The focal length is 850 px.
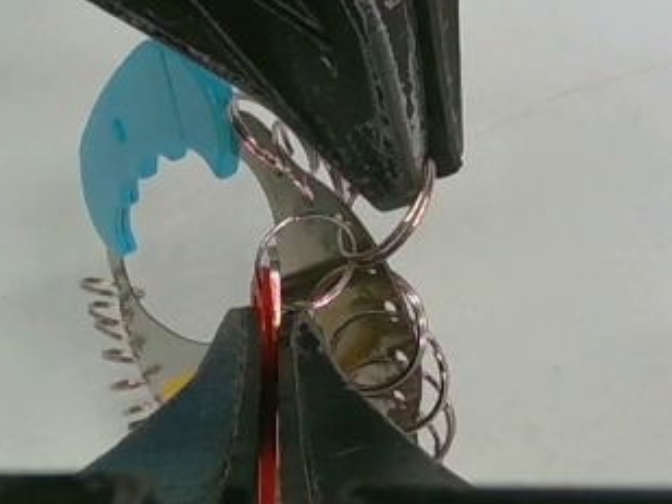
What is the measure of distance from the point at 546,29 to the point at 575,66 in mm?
30

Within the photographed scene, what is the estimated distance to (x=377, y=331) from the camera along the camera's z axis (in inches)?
6.85

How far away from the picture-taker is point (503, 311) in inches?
17.36

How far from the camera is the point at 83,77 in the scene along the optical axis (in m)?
0.387

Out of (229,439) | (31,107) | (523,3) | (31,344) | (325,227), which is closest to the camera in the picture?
(229,439)

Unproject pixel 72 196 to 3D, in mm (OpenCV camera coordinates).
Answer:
(-114, -24, 362)

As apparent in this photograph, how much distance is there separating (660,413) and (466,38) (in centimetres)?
23.8

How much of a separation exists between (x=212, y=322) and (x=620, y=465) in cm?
21.9

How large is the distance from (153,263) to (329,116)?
245mm

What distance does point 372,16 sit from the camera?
119mm

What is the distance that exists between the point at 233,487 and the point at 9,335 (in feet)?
0.919

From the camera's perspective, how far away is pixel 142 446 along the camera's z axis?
8.6 cm

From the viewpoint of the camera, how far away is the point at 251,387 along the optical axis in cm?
10.5

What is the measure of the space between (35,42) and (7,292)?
0.124m

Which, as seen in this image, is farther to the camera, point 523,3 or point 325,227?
point 523,3

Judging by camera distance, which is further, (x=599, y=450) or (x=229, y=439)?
(x=599, y=450)

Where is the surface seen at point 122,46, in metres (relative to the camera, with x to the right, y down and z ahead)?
(-0.103, -0.099, 0.402)

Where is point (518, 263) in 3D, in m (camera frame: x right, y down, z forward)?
(0.096, 0.006, 0.458)

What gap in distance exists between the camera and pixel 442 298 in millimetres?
427

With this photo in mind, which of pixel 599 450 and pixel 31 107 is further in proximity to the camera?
pixel 599 450

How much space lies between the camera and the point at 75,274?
35.0 cm

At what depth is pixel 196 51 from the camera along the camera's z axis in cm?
13.7

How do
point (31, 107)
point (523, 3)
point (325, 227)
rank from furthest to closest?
point (523, 3)
point (31, 107)
point (325, 227)
